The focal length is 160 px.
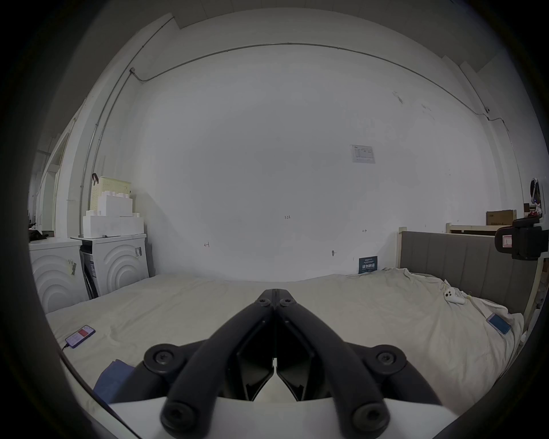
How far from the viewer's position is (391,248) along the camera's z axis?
3.695ft

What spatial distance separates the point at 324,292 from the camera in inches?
33.24

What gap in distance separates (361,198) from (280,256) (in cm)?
77.5

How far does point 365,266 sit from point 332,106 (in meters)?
1.410

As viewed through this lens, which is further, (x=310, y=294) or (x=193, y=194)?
(x=193, y=194)

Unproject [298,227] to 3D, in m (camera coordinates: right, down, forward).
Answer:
(0.168, 0.057, 1.165)

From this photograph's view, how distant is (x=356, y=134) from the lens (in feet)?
3.797

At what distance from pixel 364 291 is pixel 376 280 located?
0.644 ft

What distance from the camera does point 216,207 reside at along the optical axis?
1193 millimetres

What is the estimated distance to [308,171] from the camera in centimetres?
116.9

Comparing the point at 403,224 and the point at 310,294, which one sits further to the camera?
the point at 403,224

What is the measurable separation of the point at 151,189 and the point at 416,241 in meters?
2.233

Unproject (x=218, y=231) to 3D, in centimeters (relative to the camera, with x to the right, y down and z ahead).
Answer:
(-43.2, 8.7, 118.9)

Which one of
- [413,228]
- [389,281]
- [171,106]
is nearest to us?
[389,281]

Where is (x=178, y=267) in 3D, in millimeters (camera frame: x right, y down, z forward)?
(-837, 414, 1202)

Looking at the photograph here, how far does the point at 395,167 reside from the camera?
113.7 cm

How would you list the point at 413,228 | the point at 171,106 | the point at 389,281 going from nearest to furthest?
the point at 389,281 < the point at 413,228 < the point at 171,106

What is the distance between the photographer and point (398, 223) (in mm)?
1128

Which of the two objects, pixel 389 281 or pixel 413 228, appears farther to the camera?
pixel 413 228

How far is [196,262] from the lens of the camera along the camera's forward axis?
1.194 m

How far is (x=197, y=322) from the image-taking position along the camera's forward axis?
0.532 metres

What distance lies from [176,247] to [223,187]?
26.04 inches

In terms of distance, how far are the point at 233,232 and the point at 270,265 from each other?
1.200ft
